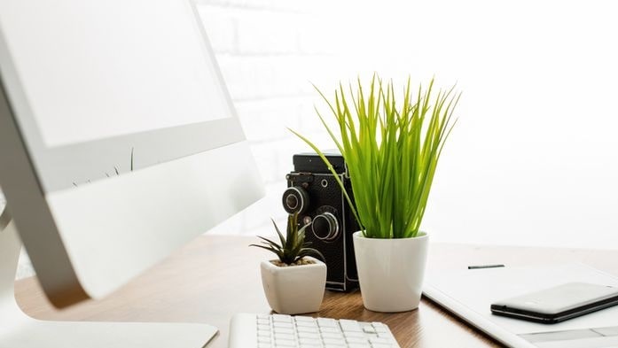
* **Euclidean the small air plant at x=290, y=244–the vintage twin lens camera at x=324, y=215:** 8.7 centimeters.
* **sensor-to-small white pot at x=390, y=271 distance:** 114.2 centimeters.
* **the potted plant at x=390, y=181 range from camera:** 115.0 centimeters.
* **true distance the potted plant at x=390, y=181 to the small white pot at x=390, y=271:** 8.5 centimeters.
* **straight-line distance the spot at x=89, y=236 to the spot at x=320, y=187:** 42.5 centimeters.
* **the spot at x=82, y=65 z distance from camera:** 90.6 centimeters.
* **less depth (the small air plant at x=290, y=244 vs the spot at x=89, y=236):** The spot at x=89, y=236.
